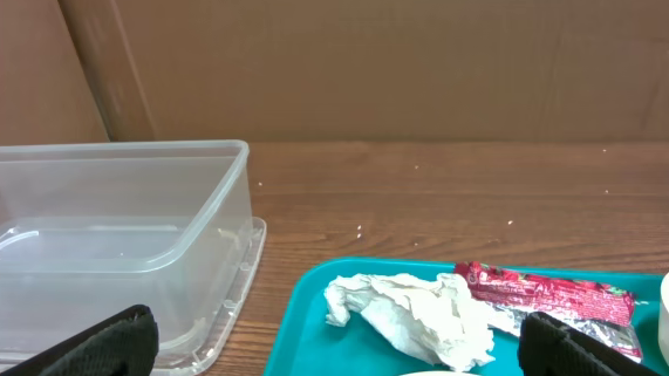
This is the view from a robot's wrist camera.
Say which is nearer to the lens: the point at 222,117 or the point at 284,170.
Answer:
point at 284,170
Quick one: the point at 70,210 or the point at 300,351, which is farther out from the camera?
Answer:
point at 70,210
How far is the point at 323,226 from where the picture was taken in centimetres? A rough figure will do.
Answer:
42
